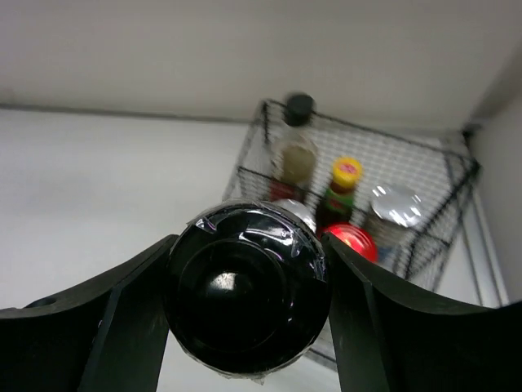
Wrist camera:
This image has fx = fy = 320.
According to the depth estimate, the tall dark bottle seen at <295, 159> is 378 millimeters from the camera.
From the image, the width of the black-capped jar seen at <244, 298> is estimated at 57 millimeters.
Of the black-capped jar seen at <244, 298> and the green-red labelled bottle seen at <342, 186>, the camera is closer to the black-capped jar.
